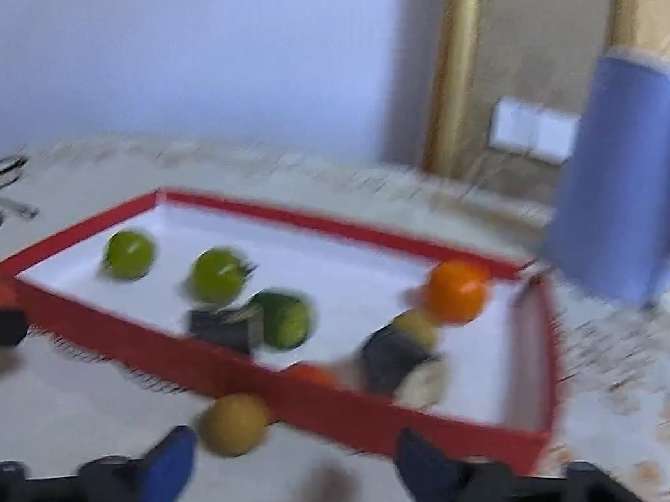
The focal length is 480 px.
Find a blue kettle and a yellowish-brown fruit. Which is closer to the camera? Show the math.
Blue kettle: at (628, 217), depth: about 33.9 cm
Yellowish-brown fruit: at (235, 425), depth: about 18.5 cm
Compare the depths: 18.5 < 33.9
Answer: yellowish-brown fruit
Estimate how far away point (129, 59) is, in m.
0.954
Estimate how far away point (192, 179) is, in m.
0.550
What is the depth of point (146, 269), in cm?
31.0
